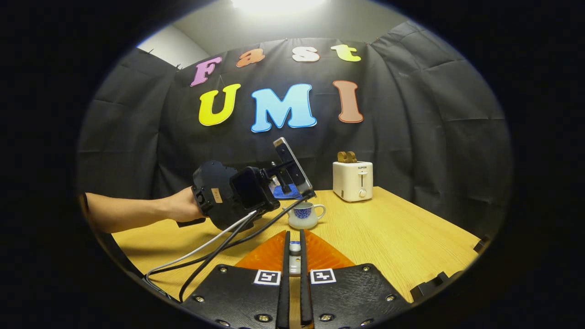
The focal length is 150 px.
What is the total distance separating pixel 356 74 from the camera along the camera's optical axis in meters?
0.674

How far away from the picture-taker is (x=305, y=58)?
0.686 m

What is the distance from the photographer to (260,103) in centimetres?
71.6

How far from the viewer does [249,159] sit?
0.744 meters

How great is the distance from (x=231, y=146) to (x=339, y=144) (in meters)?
0.572

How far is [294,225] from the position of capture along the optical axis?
1.135ft

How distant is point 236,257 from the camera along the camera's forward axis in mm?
224

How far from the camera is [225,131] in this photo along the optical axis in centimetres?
73.6

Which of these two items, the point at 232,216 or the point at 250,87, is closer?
the point at 232,216

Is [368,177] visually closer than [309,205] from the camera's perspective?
No

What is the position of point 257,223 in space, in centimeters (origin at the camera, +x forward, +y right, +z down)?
(38.9, -10.5, 18.4)

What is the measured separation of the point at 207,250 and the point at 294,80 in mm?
929

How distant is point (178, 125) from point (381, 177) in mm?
1322

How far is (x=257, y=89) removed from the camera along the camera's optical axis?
0.716m

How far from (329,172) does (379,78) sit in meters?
0.776

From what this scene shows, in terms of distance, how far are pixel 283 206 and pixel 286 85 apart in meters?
0.715

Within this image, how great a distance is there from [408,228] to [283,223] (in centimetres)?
34.2

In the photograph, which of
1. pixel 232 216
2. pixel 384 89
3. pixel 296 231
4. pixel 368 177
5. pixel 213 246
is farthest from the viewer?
pixel 384 89

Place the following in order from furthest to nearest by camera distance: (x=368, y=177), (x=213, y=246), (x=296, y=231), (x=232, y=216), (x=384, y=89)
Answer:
(x=384, y=89)
(x=368, y=177)
(x=296, y=231)
(x=213, y=246)
(x=232, y=216)

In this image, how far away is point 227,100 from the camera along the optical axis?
28.48 inches

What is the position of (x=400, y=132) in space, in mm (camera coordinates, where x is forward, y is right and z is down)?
(618, 582, -219)

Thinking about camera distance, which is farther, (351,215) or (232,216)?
(351,215)

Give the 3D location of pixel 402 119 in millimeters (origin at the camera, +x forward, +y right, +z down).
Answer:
(605, 607, -308)
